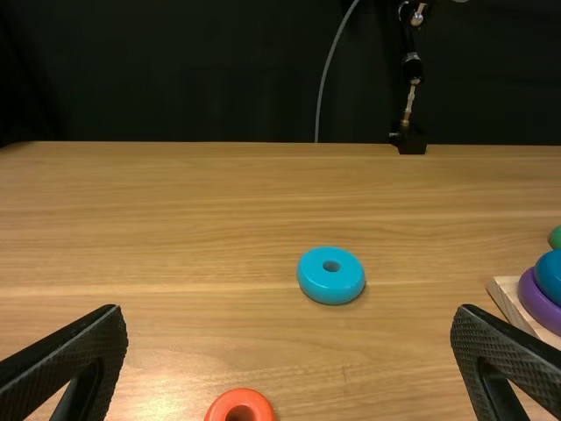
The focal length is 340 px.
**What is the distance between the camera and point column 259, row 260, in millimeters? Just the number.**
344

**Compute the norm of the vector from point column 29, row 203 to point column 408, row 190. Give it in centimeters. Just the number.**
49.0

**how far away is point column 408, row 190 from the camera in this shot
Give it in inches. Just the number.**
18.9

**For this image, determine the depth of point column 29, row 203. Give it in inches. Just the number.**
16.3

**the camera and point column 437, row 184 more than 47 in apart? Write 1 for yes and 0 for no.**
0

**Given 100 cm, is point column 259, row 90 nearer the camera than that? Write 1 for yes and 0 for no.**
1

